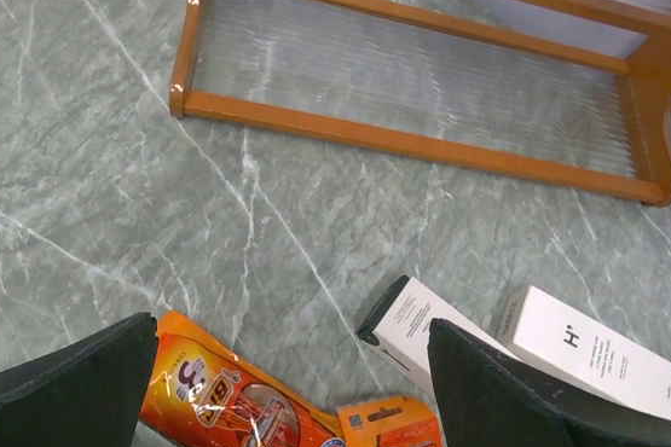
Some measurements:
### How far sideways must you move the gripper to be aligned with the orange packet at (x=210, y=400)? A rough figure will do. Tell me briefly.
Close to 6 cm left.

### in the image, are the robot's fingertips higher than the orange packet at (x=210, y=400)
Yes.

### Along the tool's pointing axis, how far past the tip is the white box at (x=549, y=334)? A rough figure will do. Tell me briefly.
That'd be 12 cm.

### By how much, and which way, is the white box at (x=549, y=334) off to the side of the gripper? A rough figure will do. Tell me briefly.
For the white box at (x=549, y=334): 19 cm right.

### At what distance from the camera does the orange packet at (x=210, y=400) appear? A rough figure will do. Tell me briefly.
31 cm, roughly.

